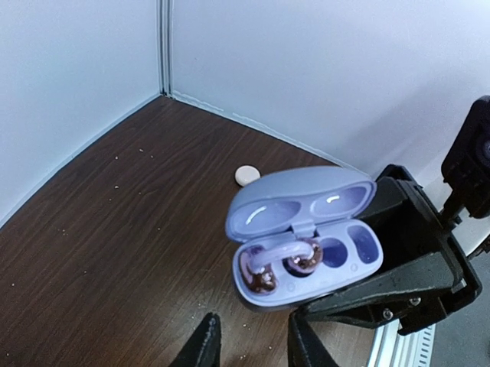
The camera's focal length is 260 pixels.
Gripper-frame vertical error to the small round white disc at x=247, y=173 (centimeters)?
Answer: Go 9.1 cm down.
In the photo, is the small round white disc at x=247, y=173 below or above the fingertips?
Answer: In the photo, the small round white disc at x=247, y=173 is above the fingertips.
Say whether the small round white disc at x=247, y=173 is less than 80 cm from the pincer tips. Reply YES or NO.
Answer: YES
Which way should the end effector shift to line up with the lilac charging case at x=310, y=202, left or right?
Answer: Right.
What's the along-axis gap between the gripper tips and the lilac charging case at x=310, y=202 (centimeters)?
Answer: It's 2.1 cm.
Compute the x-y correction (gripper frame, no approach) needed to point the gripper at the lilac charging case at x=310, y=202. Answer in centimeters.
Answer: Shift 2.0 cm right and 4.5 cm up.
